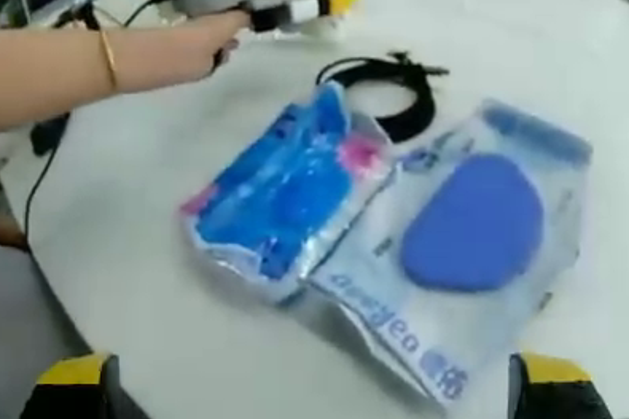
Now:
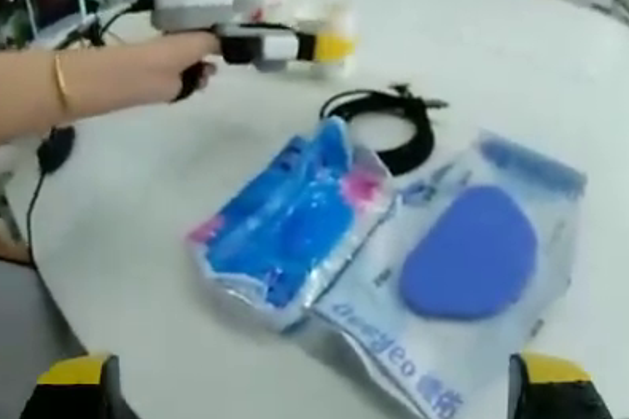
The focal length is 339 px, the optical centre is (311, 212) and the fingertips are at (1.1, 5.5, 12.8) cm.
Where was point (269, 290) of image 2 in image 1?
[263, 261]
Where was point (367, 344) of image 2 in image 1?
[366, 318]
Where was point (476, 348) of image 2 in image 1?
[482, 321]
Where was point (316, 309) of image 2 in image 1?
[312, 281]
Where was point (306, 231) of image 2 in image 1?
[302, 200]
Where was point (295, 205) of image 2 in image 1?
[291, 172]
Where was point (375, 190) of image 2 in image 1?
[374, 157]
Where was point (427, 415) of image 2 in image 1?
[431, 392]
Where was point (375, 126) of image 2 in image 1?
[373, 93]
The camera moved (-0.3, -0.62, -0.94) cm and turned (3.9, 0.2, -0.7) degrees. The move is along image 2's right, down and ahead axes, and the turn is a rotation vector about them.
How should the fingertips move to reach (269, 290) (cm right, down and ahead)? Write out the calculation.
In image 1: (263, 261)
Lens distortion: small
Corrected for the turn = (263, 261) rotated by (-3.9, -0.2, 0.7) degrees = (260, 284)
Parallax in x = 260 - 269 = -9 px, too small to triangulate
Depth: about 19.4 cm
Right of the camera = (x - centre x) * depth / focal length = (269 - 311) * 19.4 / 339 = -2.4 cm
Down from the camera = (y - centre y) * depth / focal length = (290 - 212) * 19.4 / 339 = 4.5 cm
Offset = (right, down, depth) - fingertips = (-2.4, 4.5, 19.4) - (1.1, 5.5, 12.8) = (-3.5, -1.0, 6.6) cm
Is that point where the fingertips would close? no
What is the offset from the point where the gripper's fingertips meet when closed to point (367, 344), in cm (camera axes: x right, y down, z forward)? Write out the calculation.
In image 1: (366, 318)
Lens distortion: small
Corrected for the turn = (366, 318) rotated by (-3.9, -0.2, 0.7) degrees = (365, 345)
Parallax in x = 365 - 367 = -2 px, too small to triangulate
Depth: about 15.6 cm
Right of the camera: about 2.8 cm
Down from the camera: about 6.5 cm
Offset = (right, down, depth) - fingertips = (2.8, 6.5, 15.6) - (1.1, 5.5, 12.8) = (1.7, 1.0, 2.8) cm
Is that point where the fingertips would close? no
